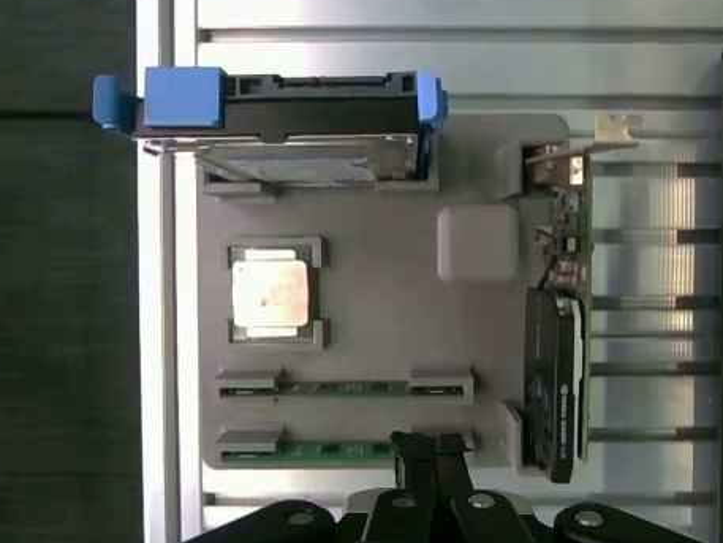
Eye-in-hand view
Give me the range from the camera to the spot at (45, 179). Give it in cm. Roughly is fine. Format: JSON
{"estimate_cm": 127}
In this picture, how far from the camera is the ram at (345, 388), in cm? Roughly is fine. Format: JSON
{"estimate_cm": 37}
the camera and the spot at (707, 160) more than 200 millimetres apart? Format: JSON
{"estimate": true}
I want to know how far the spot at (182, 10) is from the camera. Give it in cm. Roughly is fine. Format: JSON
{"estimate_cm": 38}
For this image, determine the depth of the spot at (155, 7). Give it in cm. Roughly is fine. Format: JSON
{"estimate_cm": 38}
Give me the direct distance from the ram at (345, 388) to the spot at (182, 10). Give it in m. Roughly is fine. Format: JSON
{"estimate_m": 0.24}
